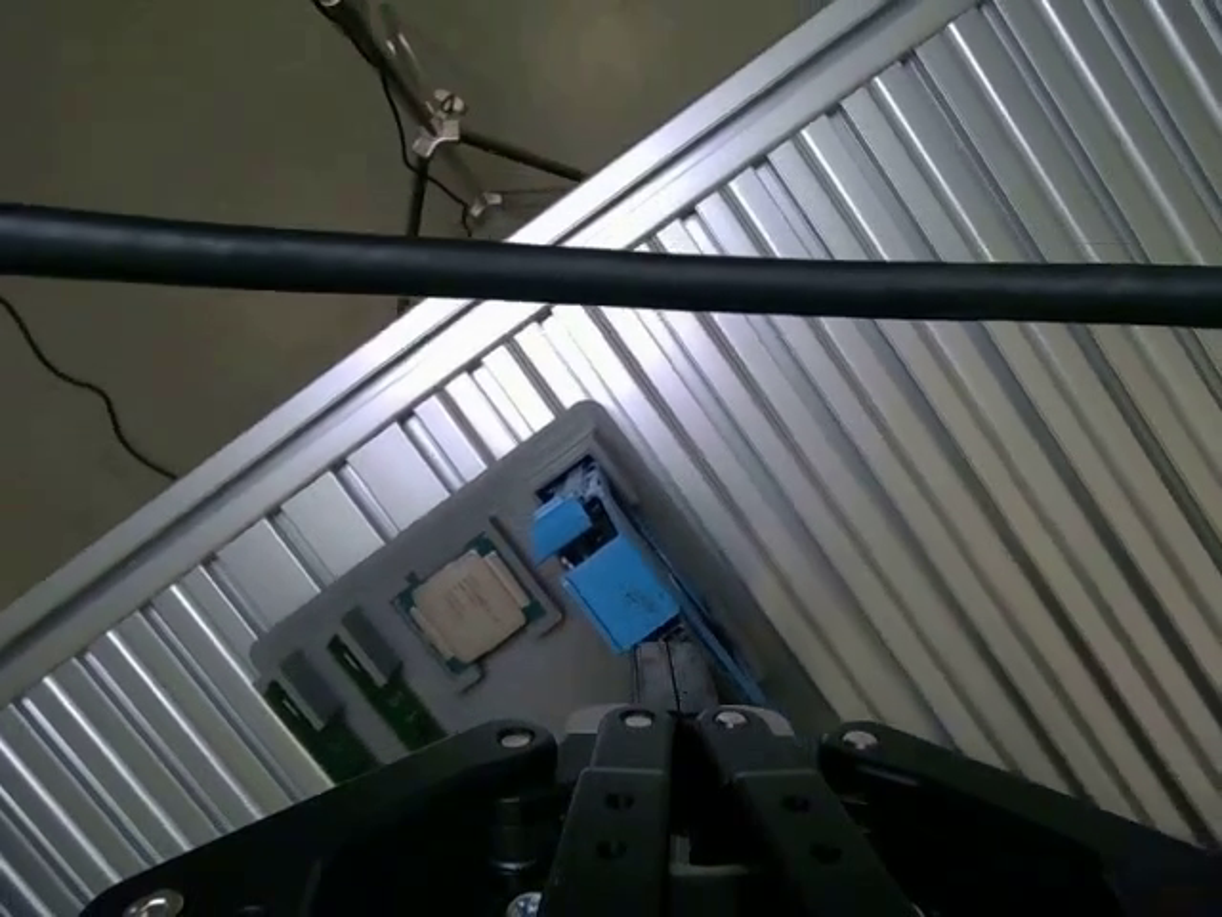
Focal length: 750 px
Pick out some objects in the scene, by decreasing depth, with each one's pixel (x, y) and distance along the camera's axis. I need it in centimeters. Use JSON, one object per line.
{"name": "green ram module", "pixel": [403, 711], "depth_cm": 34.6}
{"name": "green ram module", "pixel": [333, 746], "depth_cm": 33.9}

